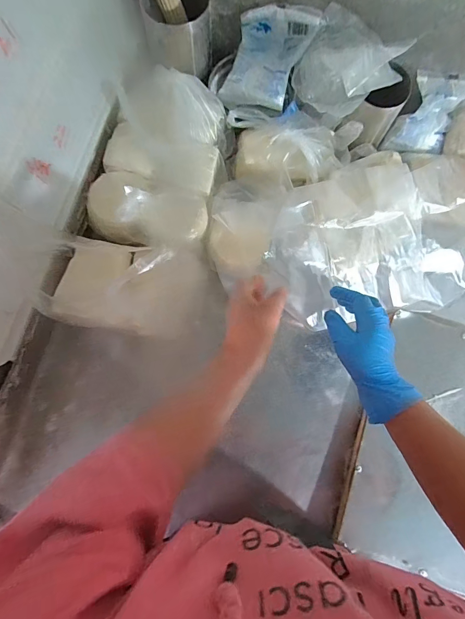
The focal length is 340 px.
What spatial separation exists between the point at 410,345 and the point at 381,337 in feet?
0.550

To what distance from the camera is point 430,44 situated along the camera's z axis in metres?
0.504

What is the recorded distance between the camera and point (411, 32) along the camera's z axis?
0.493m

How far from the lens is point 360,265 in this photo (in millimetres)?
510

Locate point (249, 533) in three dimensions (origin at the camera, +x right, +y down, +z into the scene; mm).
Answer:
(12, 161, 240)

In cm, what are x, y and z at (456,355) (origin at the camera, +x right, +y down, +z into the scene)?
(34.6, 7.1, 52.3)

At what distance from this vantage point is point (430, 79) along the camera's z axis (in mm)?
539

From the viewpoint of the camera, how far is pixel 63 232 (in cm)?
45.6

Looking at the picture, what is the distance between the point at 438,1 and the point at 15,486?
0.874m

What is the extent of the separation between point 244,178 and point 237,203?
5.9cm

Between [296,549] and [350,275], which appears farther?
[350,275]

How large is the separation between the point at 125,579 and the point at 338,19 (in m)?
0.701

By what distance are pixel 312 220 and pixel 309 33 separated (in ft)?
0.989

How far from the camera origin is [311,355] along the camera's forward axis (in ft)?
1.701

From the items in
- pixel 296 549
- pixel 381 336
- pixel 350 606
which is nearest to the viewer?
pixel 350 606

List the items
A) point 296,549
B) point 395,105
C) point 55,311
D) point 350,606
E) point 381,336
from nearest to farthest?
point 350,606, point 296,549, point 381,336, point 55,311, point 395,105

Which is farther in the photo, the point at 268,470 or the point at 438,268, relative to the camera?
the point at 438,268

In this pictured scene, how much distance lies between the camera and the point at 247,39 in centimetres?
55.4

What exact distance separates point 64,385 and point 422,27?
733 millimetres

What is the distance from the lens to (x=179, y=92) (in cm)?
47.3

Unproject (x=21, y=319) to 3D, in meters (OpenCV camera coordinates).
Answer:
(-0.275, 0.013, 0.439)

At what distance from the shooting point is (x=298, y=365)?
518 millimetres

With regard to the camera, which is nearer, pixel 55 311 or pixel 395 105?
pixel 55 311
